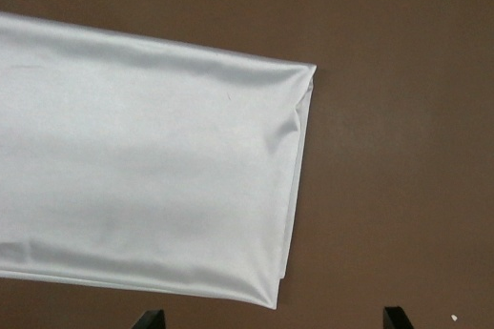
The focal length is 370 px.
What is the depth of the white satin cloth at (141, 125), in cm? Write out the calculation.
Actual span ~ 34.9 cm
Endpoints: (118, 287), (154, 39)
Span in pixels = sqrt((154 - 118)**2 + (287 - 39)**2) = 251 px
Depth = focal length * actual span / span in pixels = 370 * 34.9 / 251 = 51.4 cm
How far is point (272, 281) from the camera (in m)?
0.535
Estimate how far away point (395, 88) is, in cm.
53.8
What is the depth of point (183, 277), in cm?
52.6
